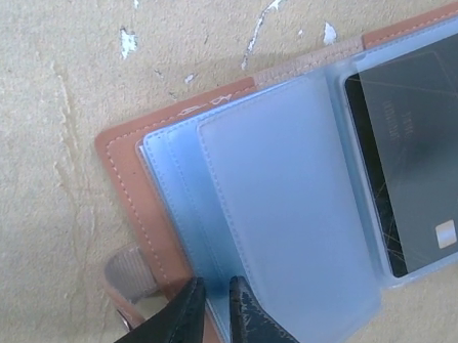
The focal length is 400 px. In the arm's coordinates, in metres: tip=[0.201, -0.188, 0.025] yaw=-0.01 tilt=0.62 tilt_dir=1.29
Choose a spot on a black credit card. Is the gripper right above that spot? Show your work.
Black credit card: at (427, 164)
Spot straight below the gripper: (215, 283)
Gap right in the image ~ 0.083 m
Gap up in the image ~ 0.045 m
Image right, in the arm's axes = (cos(yaw), sin(yaw)) = (cos(-0.01), sin(-0.01)) = (1.000, -0.010)
Image up, in the arm's axes = (-sin(yaw), cos(yaw)) = (0.010, 1.000)
Move = gap right * image right + gap up * image up = 0.083 * (1.000, -0.010) + 0.045 * (0.010, 1.000) = (0.083, 0.044) m
Goal = tip + move = (0.201, -0.188) + (0.083, 0.044) = (0.284, -0.144) m
Length of the move = sqrt(0.083**2 + 0.044**2) = 0.094 m
Lined up (within 0.02 m)? 0.094 >= 0.02, so no
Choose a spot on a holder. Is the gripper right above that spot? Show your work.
Holder: at (126, 175)
Spot straight below the gripper: (215, 283)
Gap right in the image ~ -0.030 m
Gap up in the image ~ 0.041 m
Image right, in the arm's axes = (cos(yaw), sin(yaw)) = (cos(-0.01), sin(-0.01)) = (1.000, -0.010)
Image up, in the arm's axes = (-sin(yaw), cos(yaw)) = (0.010, 1.000)
Move = gap right * image right + gap up * image up = -0.030 * (1.000, -0.010) + 0.041 * (0.010, 1.000) = (-0.030, 0.041) m
Goal = tip + move = (0.201, -0.188) + (-0.030, 0.041) = (0.171, -0.147) m
Length of the move = sqrt((-0.030)**2 + 0.041**2) = 0.051 m
Lined up (within 0.02 m)? 0.051 >= 0.02, so no
